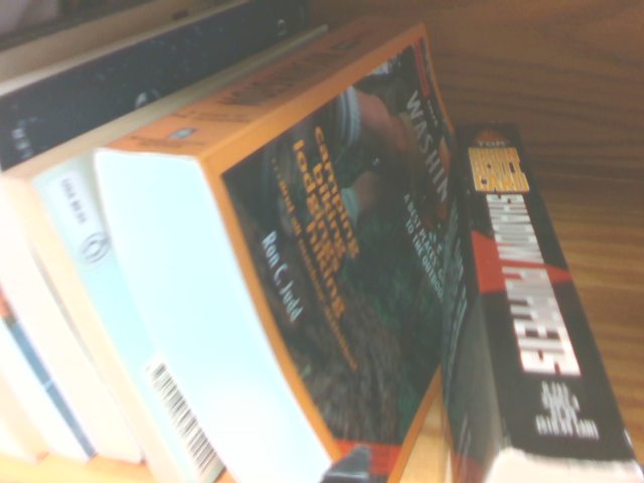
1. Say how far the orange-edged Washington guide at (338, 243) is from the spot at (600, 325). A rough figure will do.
151 millimeters
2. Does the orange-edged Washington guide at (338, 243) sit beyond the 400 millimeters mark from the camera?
no
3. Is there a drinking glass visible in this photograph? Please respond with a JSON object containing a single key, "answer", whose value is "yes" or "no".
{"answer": "no"}
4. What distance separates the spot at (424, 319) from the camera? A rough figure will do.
269 millimeters
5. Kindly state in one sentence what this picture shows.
The picture shows a slightly blurred, close view of a row of paperback books on a wooden shelf.
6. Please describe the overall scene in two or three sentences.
Several books stand side by side on a wooden shelf, viewed at close range and at a tilt. A thick book with an orange spine and a dark photographic cover is the most prominent, with a black book bearing white and red markings on its spine to the right. Further books with pale and dark covers stand to the left, and the image is somewhat blurred.
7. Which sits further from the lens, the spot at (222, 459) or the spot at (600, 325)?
the spot at (600, 325)
